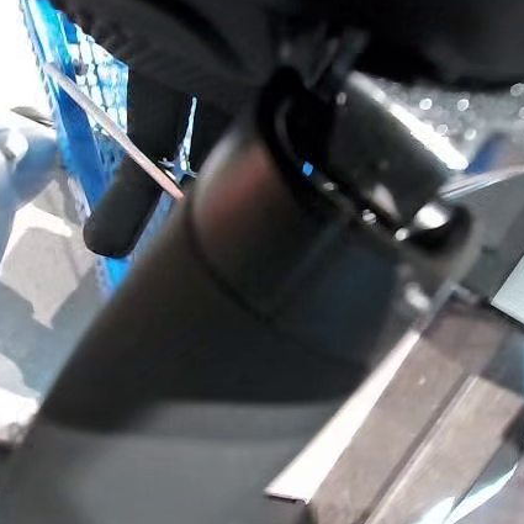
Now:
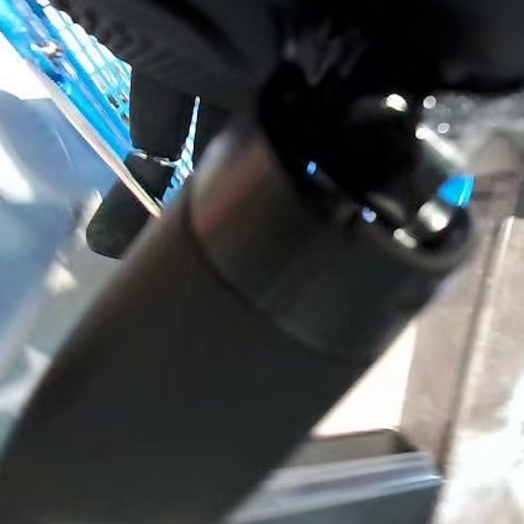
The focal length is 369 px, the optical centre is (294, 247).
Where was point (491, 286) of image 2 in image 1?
[439, 426]
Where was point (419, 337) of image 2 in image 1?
[362, 431]
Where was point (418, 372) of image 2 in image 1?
[348, 464]
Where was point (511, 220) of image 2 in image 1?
[476, 378]
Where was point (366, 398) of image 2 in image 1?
[294, 470]
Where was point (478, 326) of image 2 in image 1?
[415, 454]
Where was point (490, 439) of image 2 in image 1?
out of view
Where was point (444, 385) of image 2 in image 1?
[366, 488]
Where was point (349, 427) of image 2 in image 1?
[270, 490]
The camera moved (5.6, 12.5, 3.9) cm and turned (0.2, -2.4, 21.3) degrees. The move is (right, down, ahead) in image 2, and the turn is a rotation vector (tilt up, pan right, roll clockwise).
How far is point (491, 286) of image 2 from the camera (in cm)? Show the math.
Match in image 1: (439, 426)
Lens distortion: small
With the camera's turn undone = (439, 426) rotated by (-0.2, 2.4, -21.3) degrees = (514, 362)
Shift in y = 362 - 286 = 76 px
Pixels from centre = 362 - 247 = 115 px
Depth = (focal length · move down - pixels from centre · move ahead) / shift = (369 · 12.5 - 115 · 3.9) / 76 = (4612.5 - 448.5) / 76 = 4164 / 76 = 54.8 cm
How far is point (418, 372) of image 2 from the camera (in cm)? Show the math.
Match in image 1: (348, 464)
Lens distortion: small
With the camera's turn undone = (348, 464) rotated by (-0.2, 2.4, -21.3) degrees = (440, 430)
Shift in y = 430 - 372 = 58 px
Pixels from centre = 430 - 247 = 183 px
Depth = (focal length · move down - pixels from centre · move ahead) / shift = (369 · 12.5 - 183 · 3.9) / 58 = (4612.5 - 713.7) / 58 = 3898.8 / 58 = 67.2 cm
